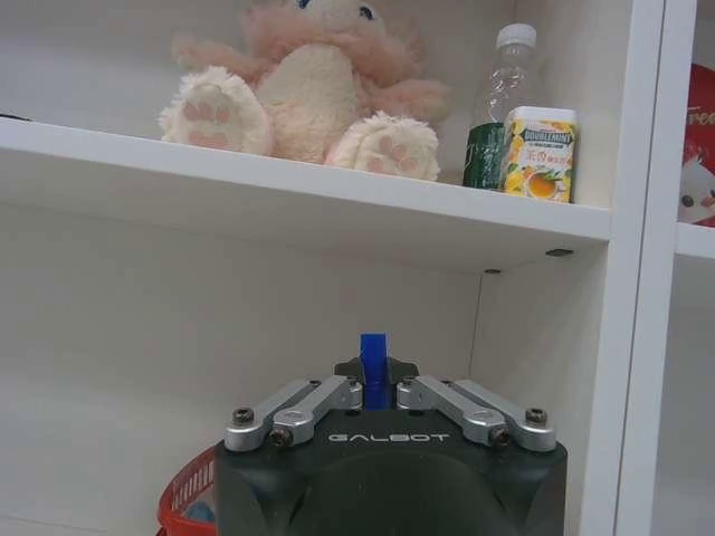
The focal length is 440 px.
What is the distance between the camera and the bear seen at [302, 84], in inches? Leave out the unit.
14.5

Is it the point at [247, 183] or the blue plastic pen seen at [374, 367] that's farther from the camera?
point at [247, 183]

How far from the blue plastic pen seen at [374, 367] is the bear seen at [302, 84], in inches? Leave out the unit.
10.6

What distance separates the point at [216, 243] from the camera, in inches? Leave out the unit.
18.9

